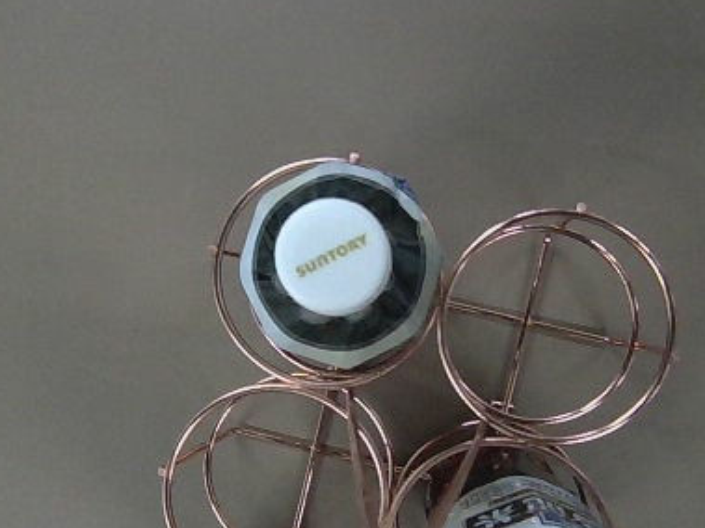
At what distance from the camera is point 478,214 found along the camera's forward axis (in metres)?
0.439

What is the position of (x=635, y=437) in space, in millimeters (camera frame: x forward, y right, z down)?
(426, 142, 87)

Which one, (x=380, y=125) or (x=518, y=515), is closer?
(x=518, y=515)

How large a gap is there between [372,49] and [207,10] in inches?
3.44

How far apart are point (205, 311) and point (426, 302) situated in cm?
19.9

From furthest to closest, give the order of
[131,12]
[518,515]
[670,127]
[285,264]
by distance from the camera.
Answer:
[131,12], [670,127], [518,515], [285,264]

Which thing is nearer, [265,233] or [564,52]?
[265,233]

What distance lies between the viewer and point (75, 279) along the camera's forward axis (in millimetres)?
456

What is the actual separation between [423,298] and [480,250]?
16.7cm

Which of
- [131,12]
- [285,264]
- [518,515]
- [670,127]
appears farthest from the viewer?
[131,12]

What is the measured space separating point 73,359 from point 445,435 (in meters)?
0.199

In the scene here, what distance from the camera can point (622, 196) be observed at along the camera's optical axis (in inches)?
17.01

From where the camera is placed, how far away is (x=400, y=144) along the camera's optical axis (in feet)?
1.457

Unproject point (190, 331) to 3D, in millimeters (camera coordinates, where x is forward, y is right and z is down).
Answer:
(450, -84, 35)

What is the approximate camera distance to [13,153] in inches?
18.19

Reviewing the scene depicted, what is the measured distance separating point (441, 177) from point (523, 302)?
0.075 meters

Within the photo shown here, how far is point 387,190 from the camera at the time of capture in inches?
10.82

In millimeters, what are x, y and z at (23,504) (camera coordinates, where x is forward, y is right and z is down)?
(454, -175, 128)

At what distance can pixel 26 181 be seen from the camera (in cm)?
46.1

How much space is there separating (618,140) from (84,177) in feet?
0.894

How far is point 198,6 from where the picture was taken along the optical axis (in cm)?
45.7

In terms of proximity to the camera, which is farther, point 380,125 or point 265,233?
point 380,125

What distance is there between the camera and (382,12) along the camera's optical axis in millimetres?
448
